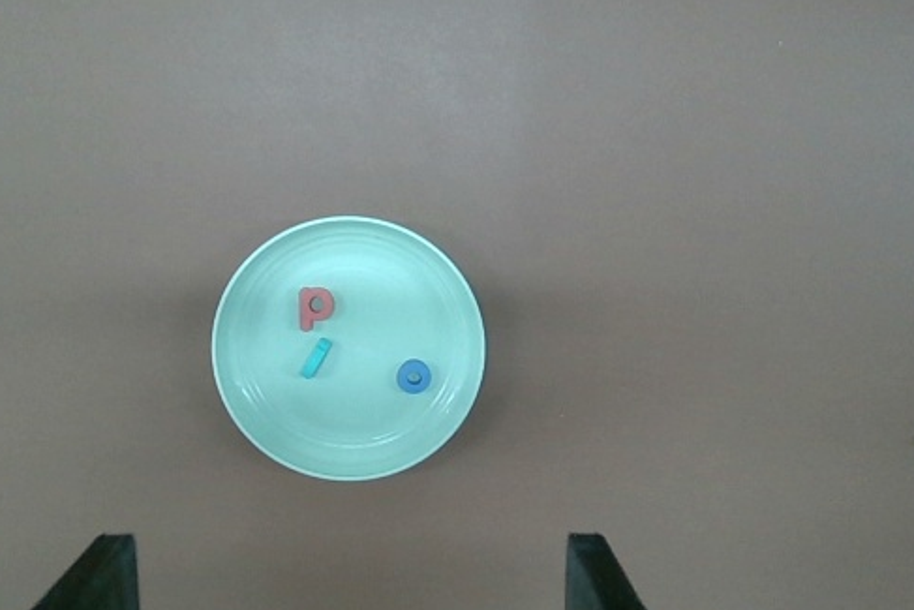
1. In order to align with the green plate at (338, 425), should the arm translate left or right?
left
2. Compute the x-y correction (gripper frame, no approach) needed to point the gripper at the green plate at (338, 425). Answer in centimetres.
left 3.7 cm, down 8.7 cm
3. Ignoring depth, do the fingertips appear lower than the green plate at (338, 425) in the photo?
yes
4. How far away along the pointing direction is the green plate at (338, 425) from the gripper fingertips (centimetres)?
38.6 cm
